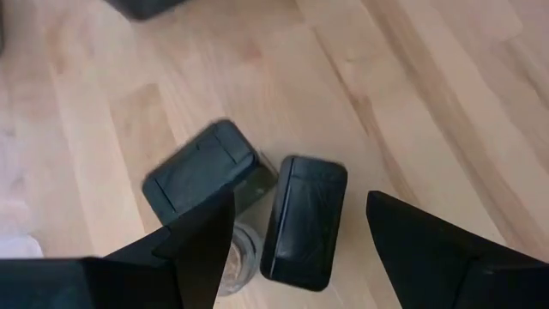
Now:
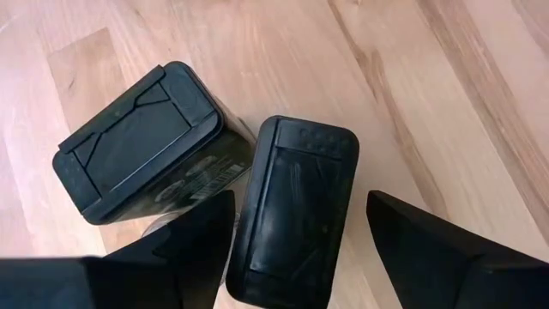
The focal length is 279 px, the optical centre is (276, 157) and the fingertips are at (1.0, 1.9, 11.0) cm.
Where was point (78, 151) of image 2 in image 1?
[159, 179]
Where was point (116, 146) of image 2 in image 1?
[184, 176]
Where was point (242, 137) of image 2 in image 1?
[267, 168]
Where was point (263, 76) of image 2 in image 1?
[279, 119]
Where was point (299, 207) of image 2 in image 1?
[308, 215]
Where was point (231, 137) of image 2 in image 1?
[259, 168]
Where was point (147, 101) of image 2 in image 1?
[205, 146]
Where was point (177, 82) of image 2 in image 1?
[226, 133]
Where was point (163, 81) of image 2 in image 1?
[216, 132]
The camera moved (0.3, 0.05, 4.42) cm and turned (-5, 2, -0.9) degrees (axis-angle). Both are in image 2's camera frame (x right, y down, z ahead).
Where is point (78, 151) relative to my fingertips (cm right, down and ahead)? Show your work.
In image 1: (159, 179)
Lens distortion: small
Without the rotation = (159, 179) rotated by (5, -2, 0.9) degrees = (148, 153)
Shift in x = 148 − 78 = 70 px
Pixels from centre = 148 − 276 = -128 px
Depth = (focal length × move right − pixels from centre × move ahead) / shift = (279 × 0.3 − (-128) × 4.42) / 70 = (83.7 − (-565.76)) / 70 = 649.46 / 70 = 9.3 cm
Right of the camera = (x − centre x) × depth / focal length = (78 − 276) × 9.3 / 279 = -6.6 cm
Down from the camera = (y − centre y) × depth / focal length = (151 − 157) × 9.3 / 279 = -0.2 cm
From the fingertips = (right, down, depth) − fingertips = (-6.6, -0.2, 9.3) − (1.0, 1.9, 11.0) = (-7.6, -2.1, -1.7) cm
If I closed now, would that point be between the fingertips? no
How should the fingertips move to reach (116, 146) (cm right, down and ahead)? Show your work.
In image 1: (184, 176)
Lens distortion: small
Without the rotation = (184, 176) rotated by (5, -2, 0.9) degrees = (173, 150)
Shift in x = 173 − 116 = 57 px
Pixels from centre = 173 − 276 = -103 px
Depth = (focal length × move right − pixels from centre × move ahead) / shift = (279 × 0.3 − (-103) × 4.42) / 57 = (83.7 − (-455.26)) / 57 = 538.96 / 57 = 9.5 cm
Right of the camera = (x − centre x) × depth / focal length = (116 − 276) × 9.5 / 279 = -5.4 cm
Down from the camera = (y − centre y) × depth / focal length = (146 − 157) × 9.5 / 279 = -0.4 cm
From the fingertips = (right, down, depth) − fingertips = (-5.4, -0.4, 9.5) − (1.0, 1.9, 11.0) = (-6.4, -2.3, -1.5) cm
If I closed now, would that point be between the fingertips? no
